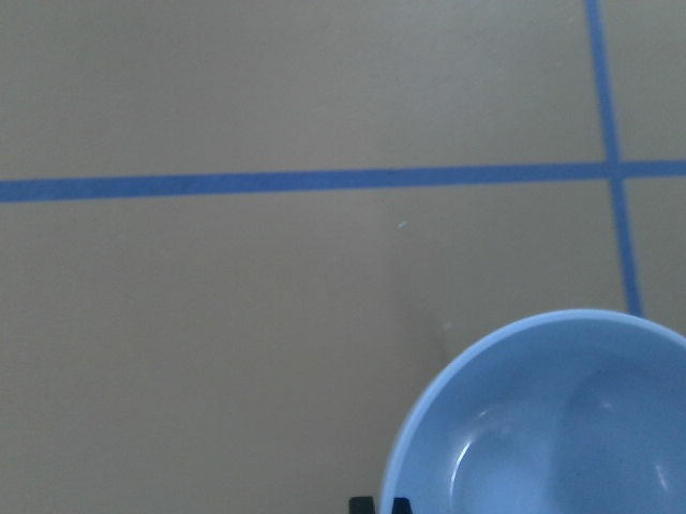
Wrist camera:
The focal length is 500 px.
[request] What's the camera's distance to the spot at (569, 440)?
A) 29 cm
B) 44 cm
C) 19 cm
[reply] C
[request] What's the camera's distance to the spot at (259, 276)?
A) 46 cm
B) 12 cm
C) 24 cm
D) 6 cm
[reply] C
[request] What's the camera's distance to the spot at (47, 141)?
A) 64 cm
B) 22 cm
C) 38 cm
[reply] B
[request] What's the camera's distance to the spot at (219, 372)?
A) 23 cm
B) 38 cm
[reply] A
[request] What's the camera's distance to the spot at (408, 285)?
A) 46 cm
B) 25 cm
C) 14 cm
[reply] B
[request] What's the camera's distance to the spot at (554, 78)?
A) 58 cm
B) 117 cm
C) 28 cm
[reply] C
